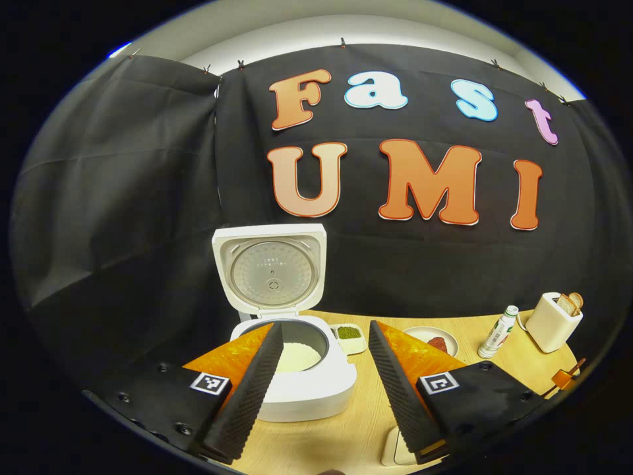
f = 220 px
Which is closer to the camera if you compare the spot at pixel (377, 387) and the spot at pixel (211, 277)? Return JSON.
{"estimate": "spot at pixel (377, 387)"}
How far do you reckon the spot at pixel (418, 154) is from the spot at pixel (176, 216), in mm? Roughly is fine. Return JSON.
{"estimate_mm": 941}
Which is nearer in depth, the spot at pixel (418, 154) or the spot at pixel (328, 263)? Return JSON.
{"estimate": "spot at pixel (418, 154)"}
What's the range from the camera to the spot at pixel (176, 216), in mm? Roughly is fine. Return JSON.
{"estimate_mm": 713}
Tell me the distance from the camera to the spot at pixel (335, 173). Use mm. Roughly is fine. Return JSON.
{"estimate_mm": 730}
